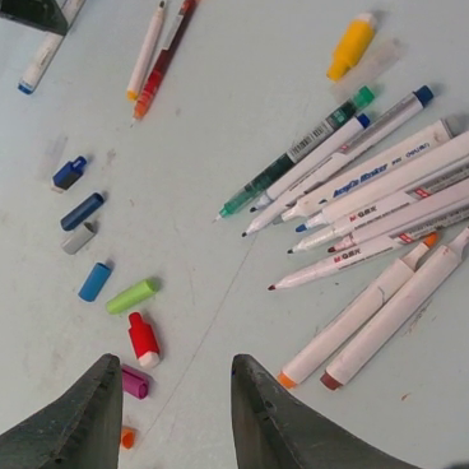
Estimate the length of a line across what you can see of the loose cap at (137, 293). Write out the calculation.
Physical size ≈ 4.3 cm
Edges: (107, 311), (157, 282)
Size in pixels = √((157 − 107)² + (311 − 282)²) = 58 px
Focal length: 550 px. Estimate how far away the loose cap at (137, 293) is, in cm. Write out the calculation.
Depth = focal length × physical size / size in pixels = 550 × 4.3 / 58 = 40.8 cm
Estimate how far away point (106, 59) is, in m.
0.491
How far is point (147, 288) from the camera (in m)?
0.384
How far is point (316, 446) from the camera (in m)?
0.084
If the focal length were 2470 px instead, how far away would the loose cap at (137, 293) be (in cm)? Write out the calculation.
Depth = focal length × physical size / size in pixels = 2470 × 4.3 / 58 = 183.1 cm
